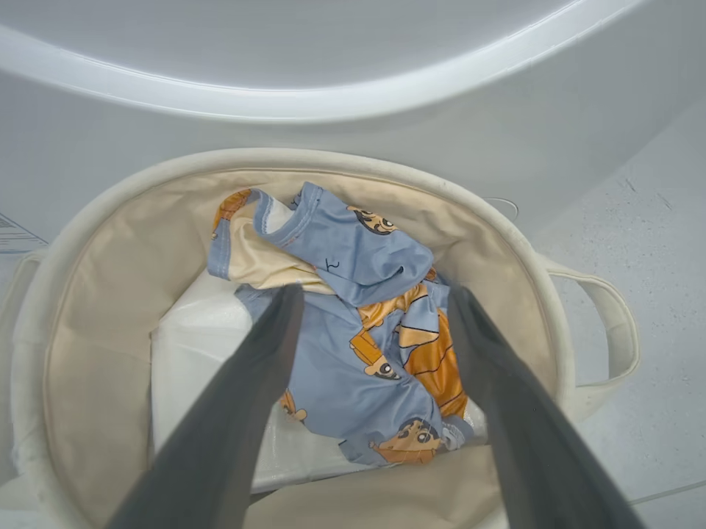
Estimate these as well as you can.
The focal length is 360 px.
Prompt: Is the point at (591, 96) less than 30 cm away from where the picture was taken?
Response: yes

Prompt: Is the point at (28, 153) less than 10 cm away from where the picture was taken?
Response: no

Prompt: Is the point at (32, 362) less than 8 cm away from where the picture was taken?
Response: no

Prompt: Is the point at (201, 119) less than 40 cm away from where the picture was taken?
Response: yes

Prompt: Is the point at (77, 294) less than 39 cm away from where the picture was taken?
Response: yes

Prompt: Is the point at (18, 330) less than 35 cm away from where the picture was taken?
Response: yes

